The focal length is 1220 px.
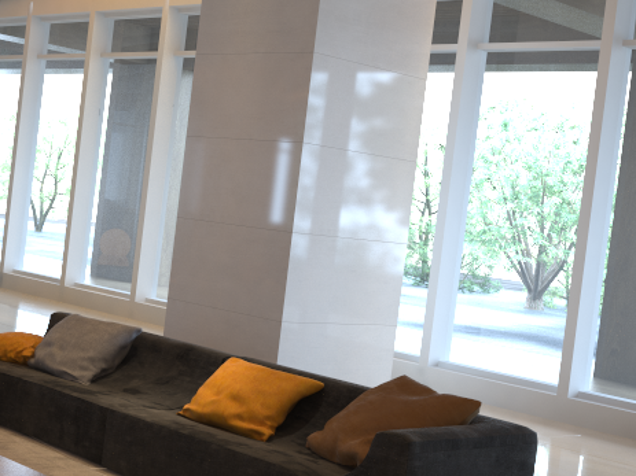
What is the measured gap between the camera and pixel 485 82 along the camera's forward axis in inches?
421

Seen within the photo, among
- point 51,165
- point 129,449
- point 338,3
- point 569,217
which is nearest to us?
point 129,449

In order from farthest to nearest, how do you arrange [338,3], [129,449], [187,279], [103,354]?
1. [187,279]
2. [338,3]
3. [103,354]
4. [129,449]

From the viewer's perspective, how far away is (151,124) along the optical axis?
44.1 ft

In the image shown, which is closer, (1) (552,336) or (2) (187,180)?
(2) (187,180)

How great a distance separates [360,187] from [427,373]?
2.40 metres

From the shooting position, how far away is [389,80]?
900 centimetres

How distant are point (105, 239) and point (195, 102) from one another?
17.7 ft

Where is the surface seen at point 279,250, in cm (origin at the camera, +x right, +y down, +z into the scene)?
(-27, 9, 850)

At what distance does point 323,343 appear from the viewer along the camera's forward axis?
28.8 feet

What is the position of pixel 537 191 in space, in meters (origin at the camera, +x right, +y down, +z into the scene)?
(1.81, -0.39, 10.26)

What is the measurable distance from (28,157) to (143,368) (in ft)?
30.2

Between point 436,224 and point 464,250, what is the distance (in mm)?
343

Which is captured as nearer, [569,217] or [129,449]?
[129,449]

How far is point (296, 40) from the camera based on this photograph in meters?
8.53

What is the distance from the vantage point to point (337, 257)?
8.78 meters

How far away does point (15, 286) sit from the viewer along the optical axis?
15110mm

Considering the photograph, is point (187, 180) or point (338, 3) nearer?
point (338, 3)

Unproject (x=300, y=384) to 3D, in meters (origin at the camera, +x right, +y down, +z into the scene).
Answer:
(-0.09, 0.71, 5.88)

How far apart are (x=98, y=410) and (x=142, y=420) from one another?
37cm

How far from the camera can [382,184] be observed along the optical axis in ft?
29.7

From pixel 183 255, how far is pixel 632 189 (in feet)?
11.5

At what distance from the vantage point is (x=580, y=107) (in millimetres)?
10040
